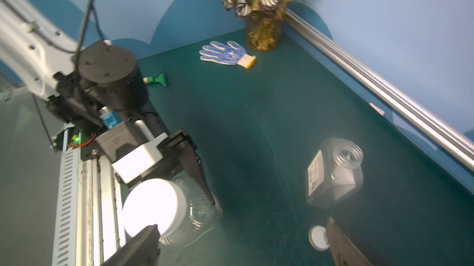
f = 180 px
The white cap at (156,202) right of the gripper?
No
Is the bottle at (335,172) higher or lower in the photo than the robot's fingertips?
Higher
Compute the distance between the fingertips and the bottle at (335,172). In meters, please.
0.245
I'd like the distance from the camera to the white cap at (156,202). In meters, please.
0.132
